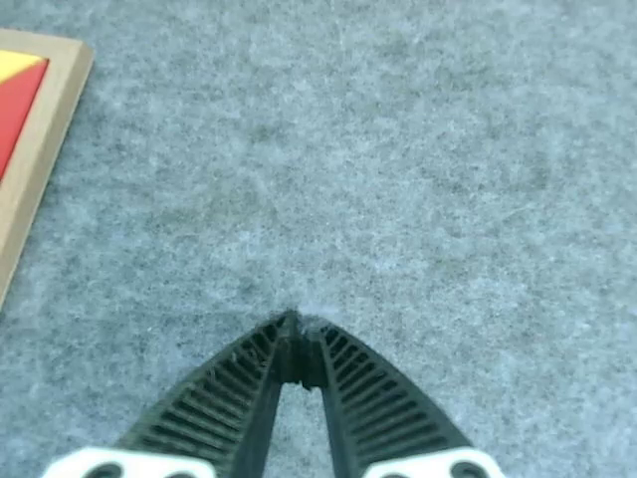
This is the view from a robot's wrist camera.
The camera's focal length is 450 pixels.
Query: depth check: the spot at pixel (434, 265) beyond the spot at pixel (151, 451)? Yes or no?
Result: yes
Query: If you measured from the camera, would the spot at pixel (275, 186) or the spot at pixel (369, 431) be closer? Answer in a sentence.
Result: The nearer to the camera, of the spot at pixel (275, 186) and the spot at pixel (369, 431), is the spot at pixel (369, 431).
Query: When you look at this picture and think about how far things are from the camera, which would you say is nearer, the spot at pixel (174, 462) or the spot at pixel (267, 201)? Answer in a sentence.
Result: Of the spot at pixel (174, 462) and the spot at pixel (267, 201), nearest the camera position is the spot at pixel (174, 462).
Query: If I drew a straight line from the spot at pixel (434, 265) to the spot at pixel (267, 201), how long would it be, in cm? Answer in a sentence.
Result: The distance from the spot at pixel (434, 265) to the spot at pixel (267, 201) is 6.2 cm.
